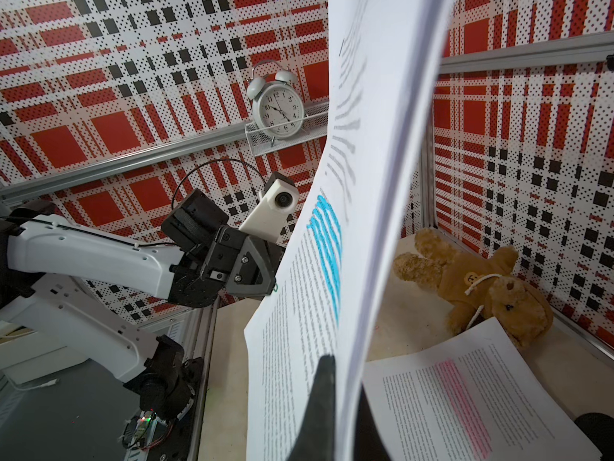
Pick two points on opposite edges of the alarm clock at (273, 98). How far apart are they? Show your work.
True size ≈ 10.1 cm
Edges: (252, 104), (297, 93)
Size in the image = sqrt((297 - 252)^2 + (104 - 93)^2) = 46 px
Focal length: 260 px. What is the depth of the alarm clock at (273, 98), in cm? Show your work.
Distance = focal length * true size / size in the image = 260 * 10.1 / 46 = 57.1 cm
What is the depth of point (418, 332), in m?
0.570
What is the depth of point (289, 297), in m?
0.169
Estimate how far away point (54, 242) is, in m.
0.329
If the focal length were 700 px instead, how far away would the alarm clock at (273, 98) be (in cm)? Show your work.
Distance = focal length * true size / size in the image = 700 * 10.1 / 46 = 153.7 cm
